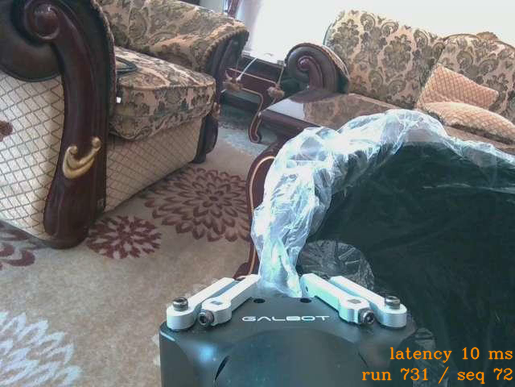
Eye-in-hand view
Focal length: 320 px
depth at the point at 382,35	83.9 inches
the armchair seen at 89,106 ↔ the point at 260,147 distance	54.9 inches
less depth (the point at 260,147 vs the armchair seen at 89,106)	the armchair seen at 89,106
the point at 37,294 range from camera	28.5 inches
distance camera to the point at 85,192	32.5 inches
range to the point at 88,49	26.3 inches
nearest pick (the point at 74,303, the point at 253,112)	the point at 74,303
